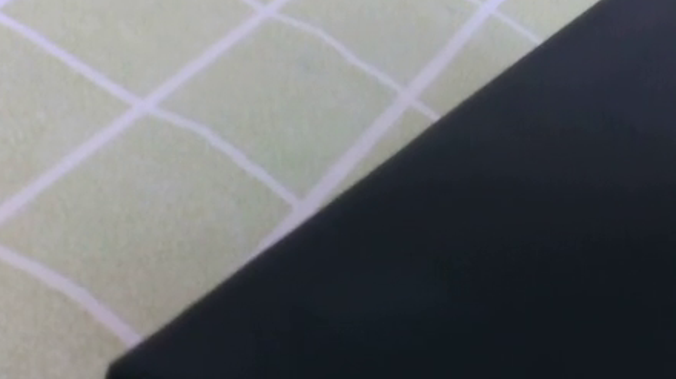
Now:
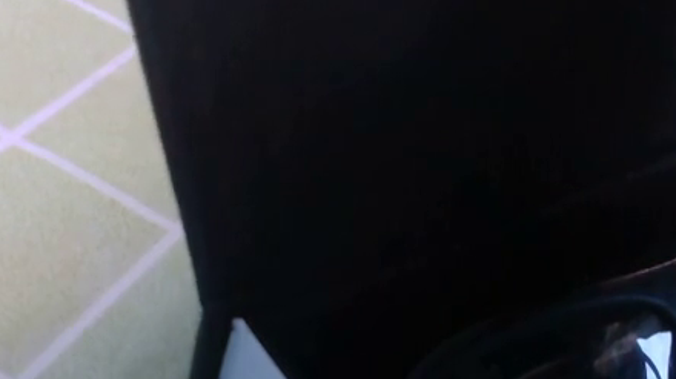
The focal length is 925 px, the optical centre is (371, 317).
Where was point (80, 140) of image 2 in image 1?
[53, 16]
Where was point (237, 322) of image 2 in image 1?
moved
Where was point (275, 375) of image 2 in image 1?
moved
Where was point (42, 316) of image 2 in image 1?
[2, 176]
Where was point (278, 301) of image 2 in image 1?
moved
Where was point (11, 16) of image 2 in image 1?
out of view
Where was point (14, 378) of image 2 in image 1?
out of view
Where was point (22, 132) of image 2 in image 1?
out of view
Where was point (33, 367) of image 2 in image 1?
out of view
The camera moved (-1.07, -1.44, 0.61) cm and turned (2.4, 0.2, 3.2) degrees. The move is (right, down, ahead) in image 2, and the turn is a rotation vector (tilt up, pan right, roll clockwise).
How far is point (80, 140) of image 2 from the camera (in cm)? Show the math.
Match in image 1: (53, 16)
Lens distortion: small
Without the rotation = (53, 16) rotated by (-2.4, -0.2, -3.2) degrees = (38, 76)
Disparity in y = 76 - 140 = -64 px
Pixels from centre = 76 - 317 = -241 px
Depth = (focal length * move down - pixels from centre * move ahead) / disparity = (925 * (-1.44) - (-241) * 0.61) / (-64) = (-1332 - (-147.01)) / (-64) = -1184.99 / (-64) = 18.5 cm
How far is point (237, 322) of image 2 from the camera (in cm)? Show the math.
Match in image 1: it moved, so can't triangulate
Depth by eye ~ 12.3 cm
